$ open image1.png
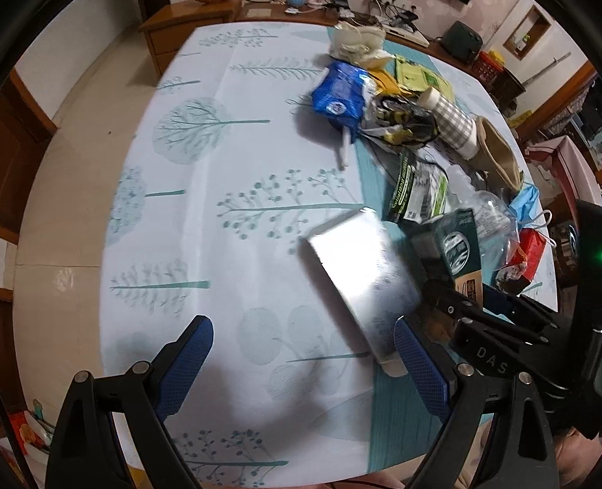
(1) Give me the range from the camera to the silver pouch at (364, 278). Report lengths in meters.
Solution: 0.184
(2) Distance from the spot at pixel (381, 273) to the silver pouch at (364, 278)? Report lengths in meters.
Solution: 0.016
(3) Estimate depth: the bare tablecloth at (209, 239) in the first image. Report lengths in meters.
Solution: 0.190
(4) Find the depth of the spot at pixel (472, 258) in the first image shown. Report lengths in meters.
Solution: 0.170
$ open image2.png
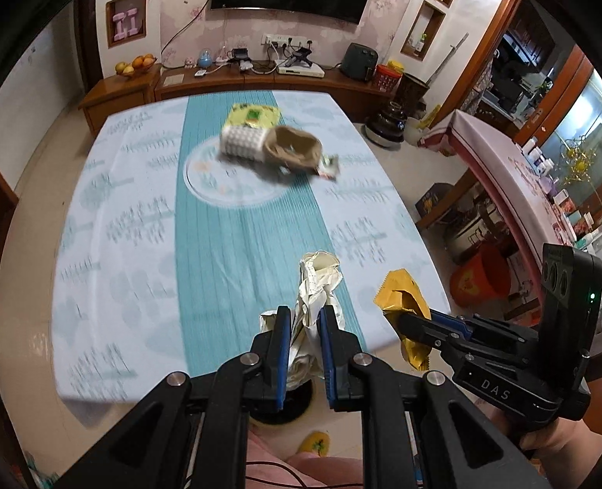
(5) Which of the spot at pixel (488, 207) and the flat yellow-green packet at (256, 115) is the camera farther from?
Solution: spot at pixel (488, 207)
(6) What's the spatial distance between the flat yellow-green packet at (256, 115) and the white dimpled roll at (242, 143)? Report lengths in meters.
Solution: 0.132
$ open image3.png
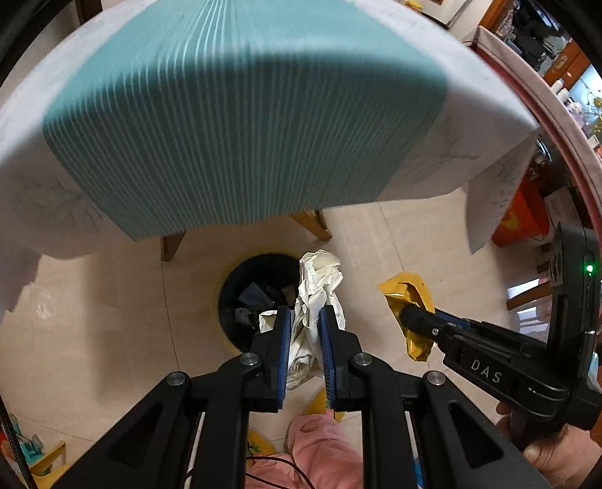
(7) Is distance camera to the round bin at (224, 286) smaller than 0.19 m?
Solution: No
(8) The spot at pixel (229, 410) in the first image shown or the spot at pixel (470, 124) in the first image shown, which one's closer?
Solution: spot at pixel (229, 410) in the first image shown
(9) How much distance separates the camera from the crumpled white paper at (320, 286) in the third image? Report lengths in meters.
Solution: 0.136
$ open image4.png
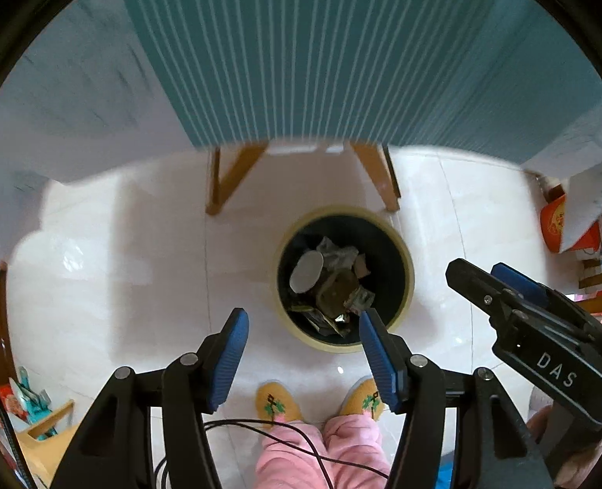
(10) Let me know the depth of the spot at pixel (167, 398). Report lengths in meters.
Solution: 0.050
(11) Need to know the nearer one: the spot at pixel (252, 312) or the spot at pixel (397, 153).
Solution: spot at pixel (252, 312)
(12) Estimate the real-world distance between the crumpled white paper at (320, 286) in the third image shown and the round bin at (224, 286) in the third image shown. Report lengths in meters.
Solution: 0.363
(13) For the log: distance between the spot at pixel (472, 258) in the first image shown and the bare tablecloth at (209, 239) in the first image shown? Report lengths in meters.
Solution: 0.228
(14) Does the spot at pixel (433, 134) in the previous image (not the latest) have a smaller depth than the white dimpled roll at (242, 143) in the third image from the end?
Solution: Yes
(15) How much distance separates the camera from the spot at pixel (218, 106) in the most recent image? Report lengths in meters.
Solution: 0.083
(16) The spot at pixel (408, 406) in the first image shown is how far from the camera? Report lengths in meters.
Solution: 0.172
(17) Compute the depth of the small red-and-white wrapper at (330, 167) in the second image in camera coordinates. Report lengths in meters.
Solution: 0.440
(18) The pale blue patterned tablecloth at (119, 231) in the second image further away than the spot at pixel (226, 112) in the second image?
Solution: No
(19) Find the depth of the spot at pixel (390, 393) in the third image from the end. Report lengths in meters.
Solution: 0.059
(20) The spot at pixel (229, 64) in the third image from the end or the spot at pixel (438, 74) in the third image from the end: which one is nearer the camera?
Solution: spot at pixel (229, 64) in the third image from the end
